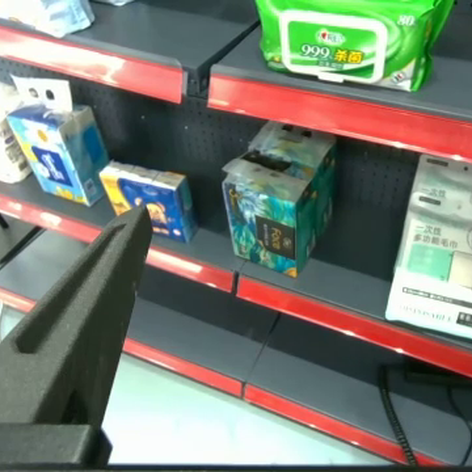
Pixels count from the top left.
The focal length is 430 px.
How wide is the teal box at <58, 135>, so I know how far to open the claw? 14.1cm
what depth is the teal box at <58, 135> at 75.6cm
Give the depth of the green wipes pack relative to the camera. 43.1cm
